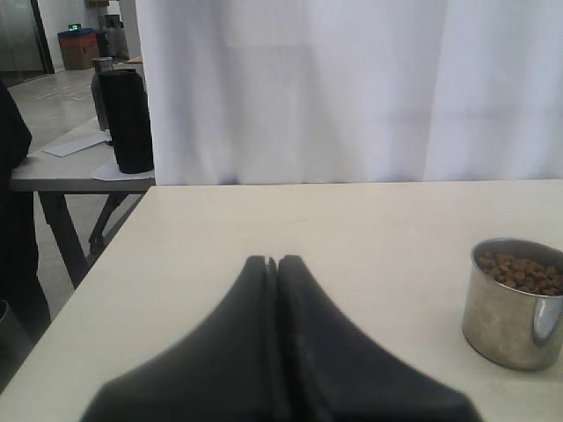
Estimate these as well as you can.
depth reading for the spot at column 49, row 115 ... 338 centimetres.
the spot at column 401, row 183–the spot at column 468, row 243 distance ... 19 centimetres.
the spot at column 150, row 198 z distance from camera ... 68 centimetres.
depth at the spot at column 315, row 25 ... 60 centimetres.
the spot at column 401, row 183 depth estimate ... 70 centimetres.
straight-line distance the spot at column 518, row 101 to the spot at column 471, row 115 ... 7 centimetres.
depth difference (the spot at column 471, row 115 farther than the spot at column 468, row 243) ... 12 centimetres.
